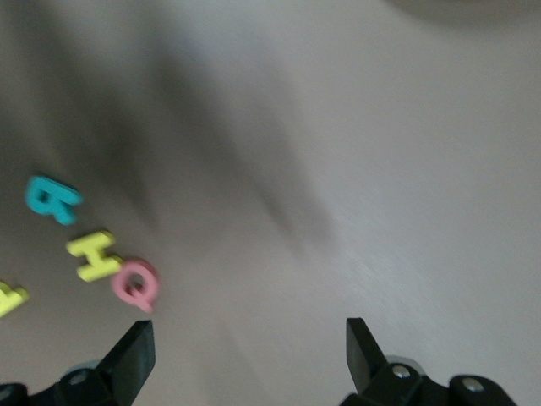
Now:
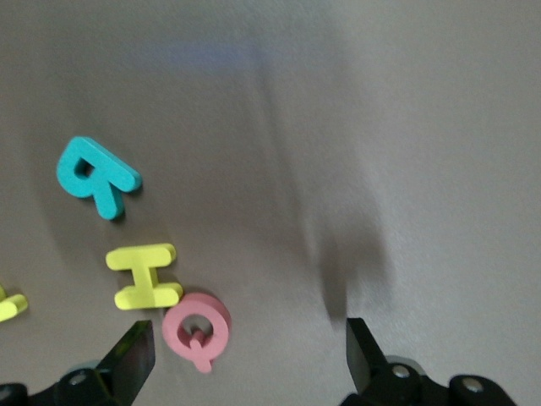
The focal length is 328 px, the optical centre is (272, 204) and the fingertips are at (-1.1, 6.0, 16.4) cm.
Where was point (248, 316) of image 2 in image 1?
[169, 268]
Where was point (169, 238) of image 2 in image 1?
[105, 227]
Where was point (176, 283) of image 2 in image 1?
[116, 256]
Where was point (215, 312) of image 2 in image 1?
[145, 270]
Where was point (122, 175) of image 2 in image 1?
[69, 196]
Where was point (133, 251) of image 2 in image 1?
[84, 240]
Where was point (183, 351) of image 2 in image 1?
[130, 299]
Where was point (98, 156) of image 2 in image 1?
[51, 187]
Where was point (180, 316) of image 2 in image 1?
[123, 276]
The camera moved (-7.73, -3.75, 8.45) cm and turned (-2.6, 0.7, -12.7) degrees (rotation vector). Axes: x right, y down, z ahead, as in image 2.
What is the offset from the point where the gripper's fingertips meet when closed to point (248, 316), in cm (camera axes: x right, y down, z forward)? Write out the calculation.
Match in image 1: (169, 268)
Lens distortion: small
Without the rotation = (169, 268) rotated by (2.6, -0.7, 12.7) degrees = (155, 229)
Disparity in x = 155 − 248 = -93 px
Pixels from centre = 155 − 272 = -117 px
Depth = (focal length × move right − pixels from centre × move ahead) / disparity = (328 × (-7.73) − (-117) × 8.45) / (-93) = (-2535.44 − (-988.65)) / (-93) = -1546.79 / (-93) = 16.6 cm
Right of the camera = (x − centre x) × depth / focal length = (248 − 272) × 16.6 / 328 = -1.2 cm
Down from the camera = (y − centre y) × depth / focal length = (316 − 204) × 16.6 / 328 = 5.7 cm
Offset = (right, down, depth) − fingertips = (-1.2, 5.7, 16.6) − (-1.1, 6.0, 16.4) = (-0.1, -0.3, 0.2) cm
Between the fingers? yes
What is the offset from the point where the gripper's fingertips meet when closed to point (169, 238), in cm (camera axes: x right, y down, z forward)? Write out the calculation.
Match in image 1: (105, 227)
Lens distortion: small
Without the rotation = (105, 227) rotated by (2.6, -0.7, 12.7) degrees = (101, 174)
Disparity in x = 101 − 169 = -68 px
Pixels from centre = 101 − 272 = -171 px
Depth = (focal length × move right − pixels from centre × move ahead) / disparity = (328 × (-7.73) − (-171) × 8.45) / (-68) = (-2535.44 − (-1444.95)) / (-68) = -1090.49 / (-68) = 16.0 cm
Right of the camera = (x − centre x) × depth / focal length = (169 − 272) × 16.0 / 328 = -5.0 cm
Down from the camera = (y − centre y) × depth / focal length = (238 − 204) × 16.0 / 328 = 1.7 cm
Offset = (right, down, depth) − fingertips = (-5.0, 1.7, 16.0) − (-1.1, 6.0, 16.4) = (-3.9, -4.3, -0.4) cm
Between the fingers? no
